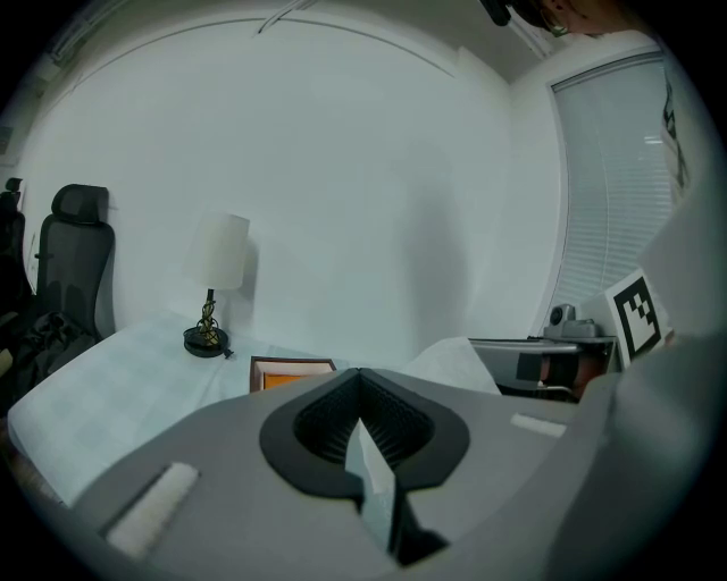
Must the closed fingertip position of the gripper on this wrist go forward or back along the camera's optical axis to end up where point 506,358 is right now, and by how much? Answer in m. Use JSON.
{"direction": "back", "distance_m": 0.020}

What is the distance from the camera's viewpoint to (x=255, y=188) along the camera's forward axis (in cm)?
41.1

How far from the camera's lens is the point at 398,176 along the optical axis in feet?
1.64

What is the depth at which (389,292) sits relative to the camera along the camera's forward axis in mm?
584

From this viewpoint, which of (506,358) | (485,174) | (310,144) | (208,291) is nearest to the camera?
(506,358)

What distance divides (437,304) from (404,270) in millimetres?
210

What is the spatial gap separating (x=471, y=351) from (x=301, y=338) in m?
0.54

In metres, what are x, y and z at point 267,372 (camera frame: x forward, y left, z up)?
(0.337, 0.216, -0.189)

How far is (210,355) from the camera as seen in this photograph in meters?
0.35

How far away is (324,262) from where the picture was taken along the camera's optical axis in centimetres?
51.0

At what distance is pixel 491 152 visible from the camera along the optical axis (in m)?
0.55

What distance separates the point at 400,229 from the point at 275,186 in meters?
0.41

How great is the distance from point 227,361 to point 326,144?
689 mm

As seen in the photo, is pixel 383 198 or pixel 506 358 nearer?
pixel 506 358

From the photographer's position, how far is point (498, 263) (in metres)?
0.60

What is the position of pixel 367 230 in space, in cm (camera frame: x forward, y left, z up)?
(52.0, -1.4, 18.5)

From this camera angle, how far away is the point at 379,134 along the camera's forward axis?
45.4 cm

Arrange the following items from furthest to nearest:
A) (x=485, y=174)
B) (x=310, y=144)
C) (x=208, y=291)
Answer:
(x=485, y=174) > (x=310, y=144) > (x=208, y=291)

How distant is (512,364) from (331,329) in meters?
0.53

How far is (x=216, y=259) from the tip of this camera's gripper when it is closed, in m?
0.40

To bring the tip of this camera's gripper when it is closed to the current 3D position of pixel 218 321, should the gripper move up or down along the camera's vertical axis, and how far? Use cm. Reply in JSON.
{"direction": "down", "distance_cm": 5.2}

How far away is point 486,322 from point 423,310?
287 mm

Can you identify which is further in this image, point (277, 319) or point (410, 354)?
point (410, 354)

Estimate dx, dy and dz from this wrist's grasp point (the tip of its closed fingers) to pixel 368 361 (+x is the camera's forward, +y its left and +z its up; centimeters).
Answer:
(51.8, -1.4, -22.3)

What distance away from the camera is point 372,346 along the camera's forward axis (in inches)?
24.23

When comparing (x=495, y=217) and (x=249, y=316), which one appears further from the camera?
(x=495, y=217)

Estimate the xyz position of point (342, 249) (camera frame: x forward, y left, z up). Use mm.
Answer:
(514, 63, 125)
